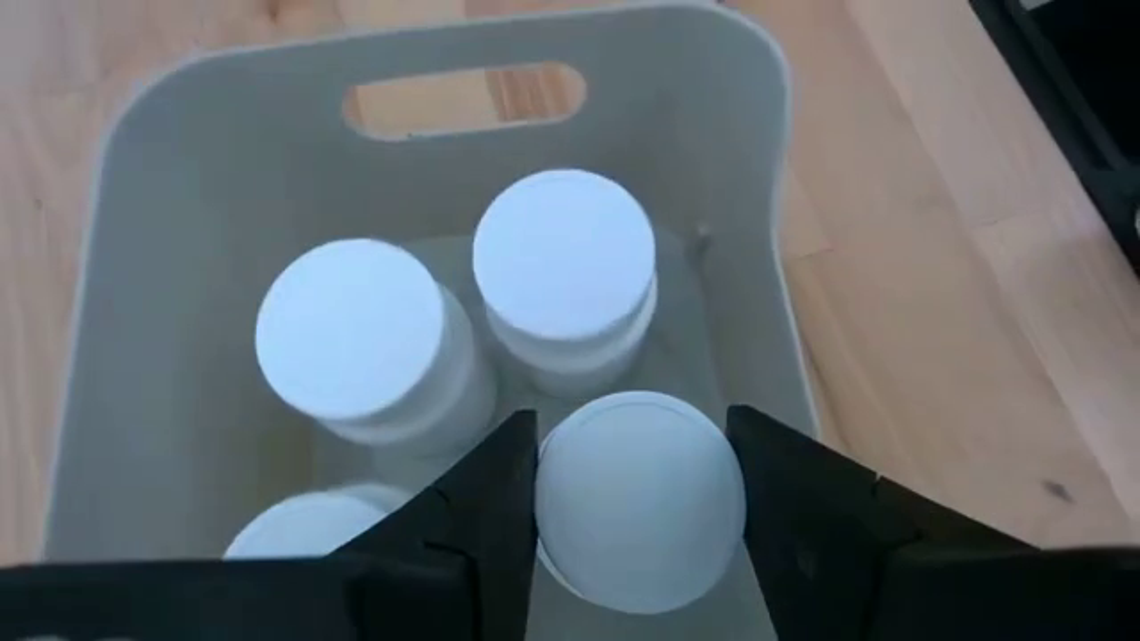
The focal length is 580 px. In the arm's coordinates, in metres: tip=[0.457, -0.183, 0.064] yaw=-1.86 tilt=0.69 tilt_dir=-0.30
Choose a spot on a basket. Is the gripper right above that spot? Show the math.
Basket: pixel (757, 267)
Spot straight below the gripper: (627, 427)
Error right in the picture: about 0.033 m
Error up in the picture: about 0.039 m
Picture right, in the arm's axes = (cos(yaw), sin(yaw)) = (cos(-1.86), sin(-1.86)) = (-0.285, -0.958)
Picture up, in the arm's axes = (-sin(yaw), cos(yaw)) = (0.958, -0.285)
Move = error right * picture right + error up * picture up = 0.033 * (-0.285, -0.958) + 0.039 * (0.958, -0.285) = (0.028, -0.043) m
New position = tip + move = (0.457, -0.183) + (0.028, -0.043) = (0.485, -0.226) m
Length of the move = sqrt(0.028^2 + (-0.043)^2) = 0.051 m
Lined up (within 0.02 m)? 0.051 >= 0.02, so no
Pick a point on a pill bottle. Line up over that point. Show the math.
Pill bottle: pixel (636, 504)
Spot straight below the gripper: (627, 427)
Error right in the picture: about -0.001 m
Error up in the picture: about -0.015 m
Picture right, in the arm's axes = (cos(yaw), sin(yaw)) = (cos(-1.86), sin(-1.86)) = (-0.285, -0.958)
Picture up, in the arm's axes = (-sin(yaw), cos(yaw)) = (0.958, -0.285)
Move = error right * picture right + error up * picture up = -0.001 * (-0.285, -0.958) + (-0.015) * (0.958, -0.285) = (-0.014, 0.005) m
New position = tip + move = (0.457, -0.183) + (-0.014, 0.005) = (0.443, -0.178) m
Length of the move = sqrt((-0.014)^2 + 0.005^2) = 0.015 m
Lined up before the move (within 0.02 m)? 0.015 < 0.02, so yes
